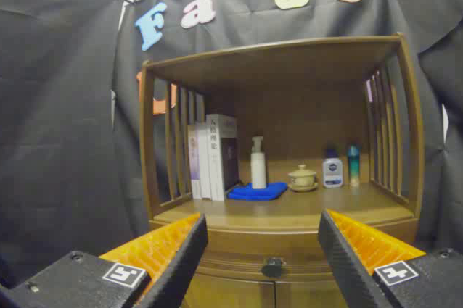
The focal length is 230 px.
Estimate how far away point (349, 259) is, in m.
0.086
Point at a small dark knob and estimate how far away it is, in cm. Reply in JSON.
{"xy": [272, 269], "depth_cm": 33.5}
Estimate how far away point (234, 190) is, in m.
0.617
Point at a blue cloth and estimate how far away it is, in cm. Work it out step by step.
Pixel: (243, 193)
Edge pixels: (228, 194), (284, 190)
Size in pixels = sqrt((284 - 228)^2 + (194 - 190)^2) = 56 px
Physical size ≈ 15.6 cm
Depth = focal length * physical size / size in pixels = 230 * 15.6 / 56 = 64.1 cm
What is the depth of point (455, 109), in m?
0.744
